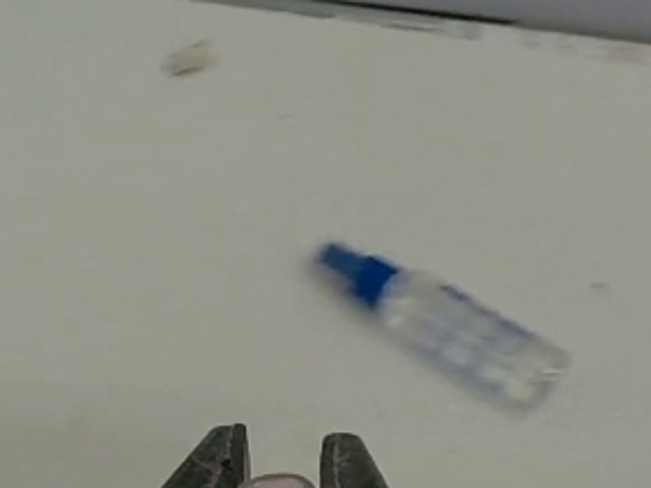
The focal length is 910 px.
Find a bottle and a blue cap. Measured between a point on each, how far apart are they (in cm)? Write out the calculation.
Bottle: at (438, 321), depth ≈ 45.2 cm
Blue cap: at (366, 272), depth ≈ 44.1 cm
Difference across the image ≈ 4.3 cm
Depth difference = 45.2 − 44.1 = 1.1 cm
Total distance = √(difference across the image² + depth difference²) = √(4.3² + 1.1²) = 4.4 cm
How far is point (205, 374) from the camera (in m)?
0.434
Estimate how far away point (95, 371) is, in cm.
43.0
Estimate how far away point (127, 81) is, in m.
0.516
